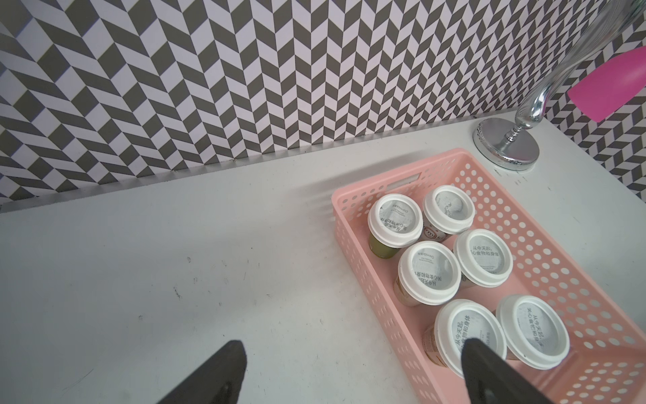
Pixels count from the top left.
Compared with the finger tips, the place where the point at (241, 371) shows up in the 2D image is lower.
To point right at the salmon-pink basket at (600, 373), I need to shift 31.5 centimeters right and 19.5 centimeters down.
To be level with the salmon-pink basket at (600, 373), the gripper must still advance 9.8 centimeters.
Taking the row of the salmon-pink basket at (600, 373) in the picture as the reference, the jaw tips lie above it.
